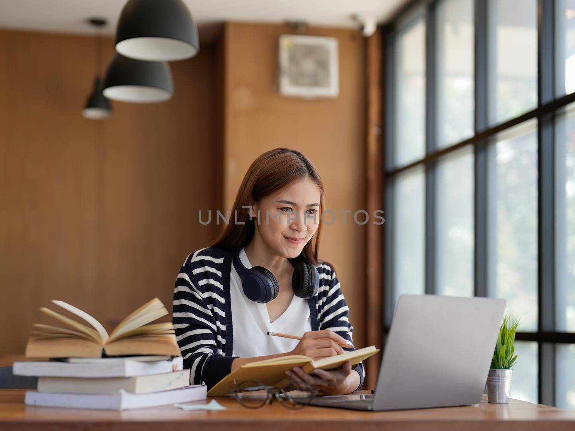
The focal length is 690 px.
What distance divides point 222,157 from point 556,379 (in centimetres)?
268

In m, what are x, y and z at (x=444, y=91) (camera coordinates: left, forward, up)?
(-0.91, 4.00, 0.72)

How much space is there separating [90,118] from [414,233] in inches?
98.1

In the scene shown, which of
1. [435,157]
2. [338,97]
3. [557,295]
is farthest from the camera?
[338,97]

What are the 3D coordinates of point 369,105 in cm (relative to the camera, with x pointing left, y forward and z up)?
(-56, 474, 76)

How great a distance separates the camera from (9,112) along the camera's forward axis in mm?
4949

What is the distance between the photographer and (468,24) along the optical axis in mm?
3703

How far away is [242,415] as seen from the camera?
3.69 feet

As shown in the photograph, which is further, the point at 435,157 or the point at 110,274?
the point at 110,274

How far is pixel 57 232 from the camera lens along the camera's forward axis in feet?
16.3

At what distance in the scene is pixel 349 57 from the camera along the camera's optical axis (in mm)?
4811

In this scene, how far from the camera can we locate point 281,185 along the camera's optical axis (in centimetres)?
188

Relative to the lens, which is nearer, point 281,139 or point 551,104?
point 551,104

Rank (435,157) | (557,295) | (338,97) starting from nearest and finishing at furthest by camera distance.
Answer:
(557,295)
(435,157)
(338,97)

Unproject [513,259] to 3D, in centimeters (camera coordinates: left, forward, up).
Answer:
(-105, 319, -20)

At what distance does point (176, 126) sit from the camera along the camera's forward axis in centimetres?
515

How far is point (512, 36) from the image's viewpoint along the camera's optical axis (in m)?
3.22

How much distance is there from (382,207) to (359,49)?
1129 millimetres

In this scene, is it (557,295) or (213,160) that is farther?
(213,160)

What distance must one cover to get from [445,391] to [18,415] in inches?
29.5

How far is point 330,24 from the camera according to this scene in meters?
4.75

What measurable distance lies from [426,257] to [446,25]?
1366 millimetres

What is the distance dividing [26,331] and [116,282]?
0.70 m
